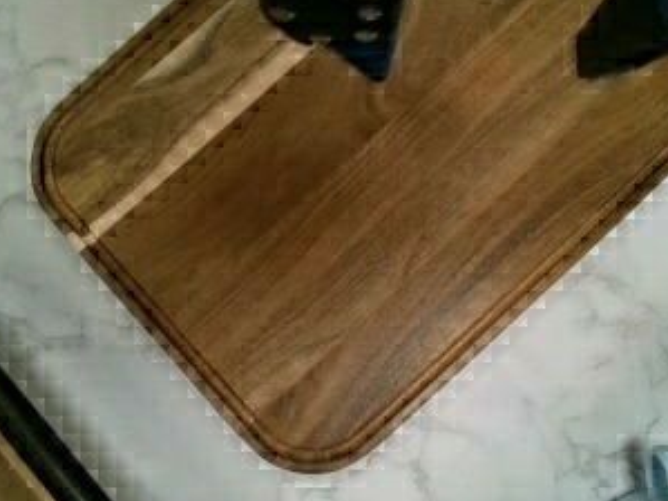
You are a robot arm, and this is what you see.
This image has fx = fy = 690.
The distance from the camera to the point at [427, 92] is 46 centimeters.
Seen from the camera, the brown wooden tray seen at [369, 242] lies at a depth of 45 centimeters.
The distance from the camera to the point at [311, 231] is 45 centimeters.
Between the brown wooden tray seen at [369, 242] and the point at [340, 428], the distance is 12 centimeters.
From where the picture was taken, the point at [595, 202] is about 45 centimeters away.
Measured from the camera, the point at [432, 148] is 46 centimeters away.
